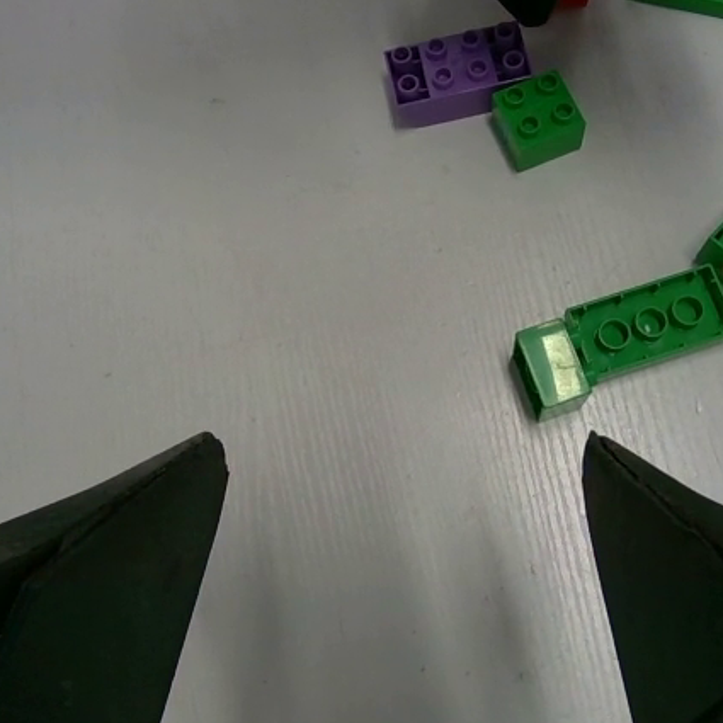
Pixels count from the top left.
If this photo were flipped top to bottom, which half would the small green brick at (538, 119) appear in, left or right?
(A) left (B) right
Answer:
(B)
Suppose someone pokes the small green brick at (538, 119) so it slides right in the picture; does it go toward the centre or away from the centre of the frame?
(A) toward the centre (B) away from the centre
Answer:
(B)
